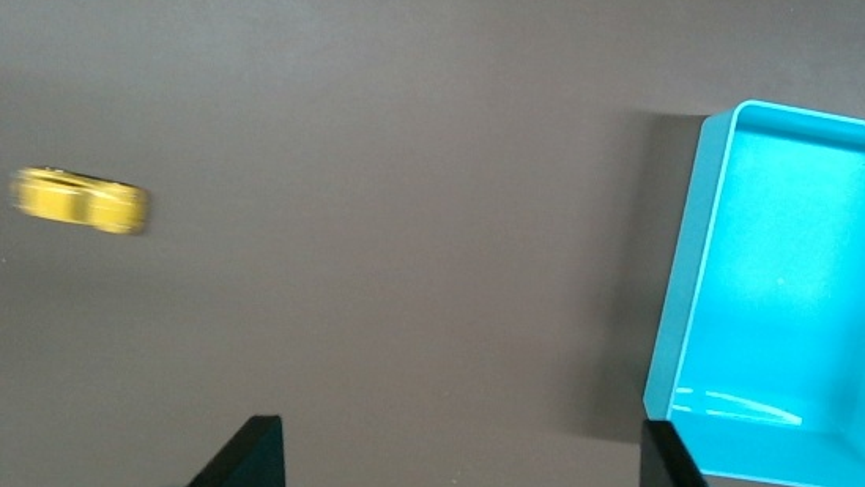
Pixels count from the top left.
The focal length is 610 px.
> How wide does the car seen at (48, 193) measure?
approximately 4.6 centimetres
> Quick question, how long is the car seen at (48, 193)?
approximately 13.1 centimetres
